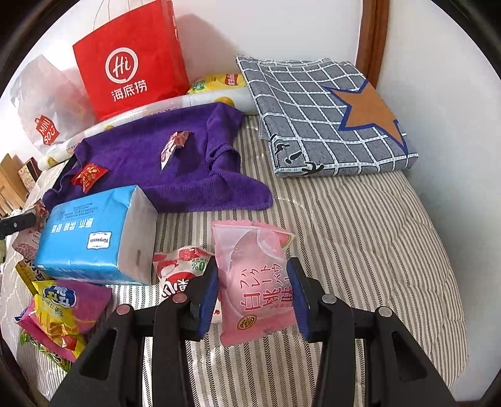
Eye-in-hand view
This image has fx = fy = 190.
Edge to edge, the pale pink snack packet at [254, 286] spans 4 centimeters.
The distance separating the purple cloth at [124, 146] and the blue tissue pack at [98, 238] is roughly 26 centimeters.
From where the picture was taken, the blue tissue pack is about 12 centimeters away.
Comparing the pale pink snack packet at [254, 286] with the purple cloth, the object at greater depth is the purple cloth.
